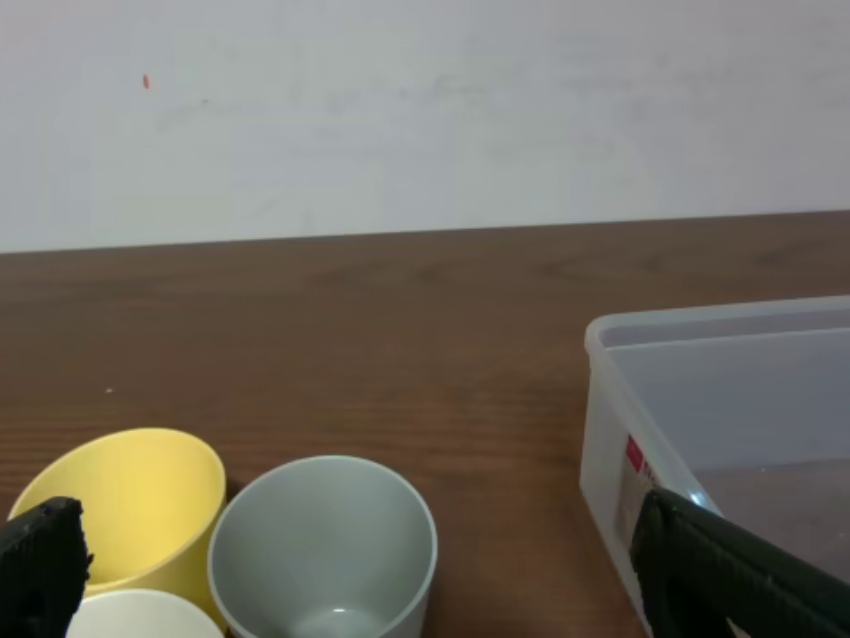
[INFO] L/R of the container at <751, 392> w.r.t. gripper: right
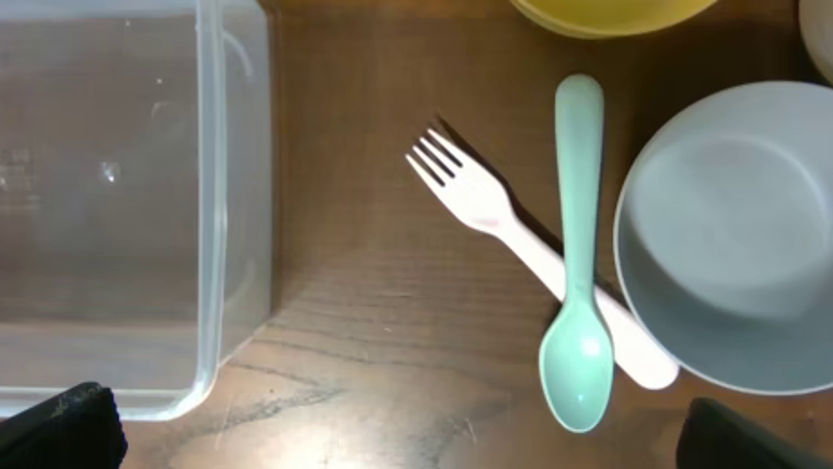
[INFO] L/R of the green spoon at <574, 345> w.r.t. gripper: right
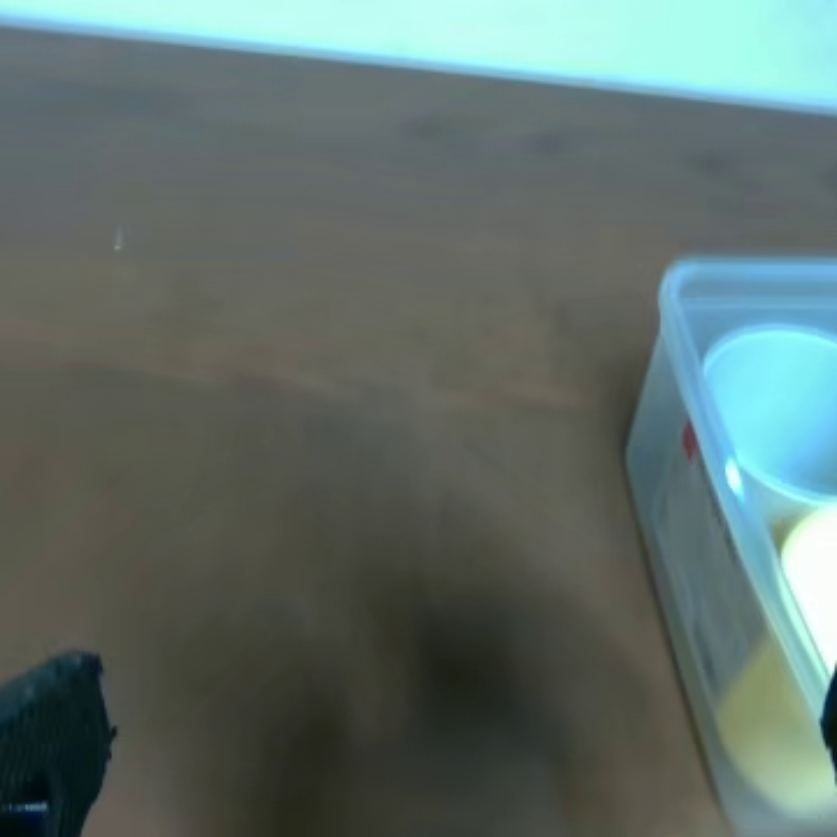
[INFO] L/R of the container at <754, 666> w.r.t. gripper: right
